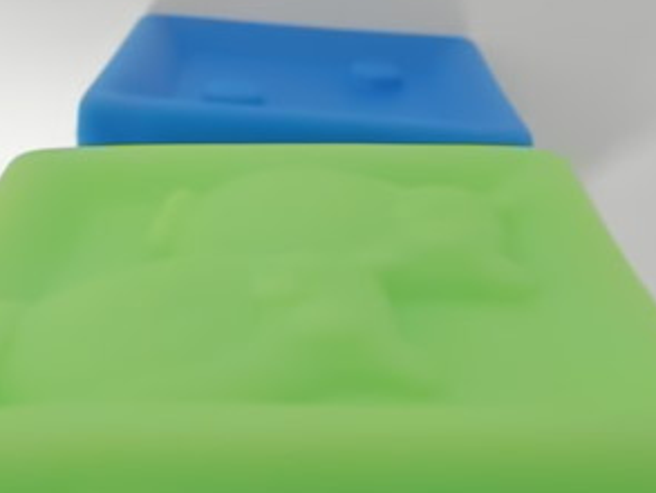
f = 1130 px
From the look of it, the green cube at x=285, y=438 is seven centimetres from the camera.
The distance between the camera and the blue cube at x=303, y=84 comes out to fifteen centimetres.
From the lens, pixel x=59, y=258 is about eight centimetres away.
The depth of pixel x=576, y=110 exceeds that of pixel x=332, y=348 by eleven centimetres.
Checking pixel x=236, y=16 against pixel x=395, y=256, the farther from the camera turns out to be pixel x=236, y=16.
Pixel x=457, y=456 has a depth from the camera of seven centimetres.
From the lens, pixel x=310, y=39 is about seventeen centimetres away.
